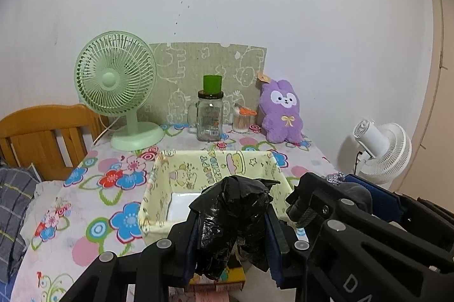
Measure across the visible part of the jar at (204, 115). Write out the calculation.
Real size ≈ 14.1 cm
Endpoints: (204, 141), (205, 92)
Size in pixels = √((205 - 204)² + (141 - 92)²) = 49 px
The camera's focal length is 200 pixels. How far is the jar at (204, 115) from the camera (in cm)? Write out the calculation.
Depth = focal length · real size / size in pixels = 200 · 14.1 / 49 = 57.6 cm
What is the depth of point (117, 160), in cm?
45.5
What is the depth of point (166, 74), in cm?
58.5
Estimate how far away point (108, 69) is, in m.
0.34
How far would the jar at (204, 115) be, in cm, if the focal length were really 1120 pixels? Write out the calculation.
Depth = focal length · real size / size in pixels = 1120 · 14.1 / 49 = 322.3 cm
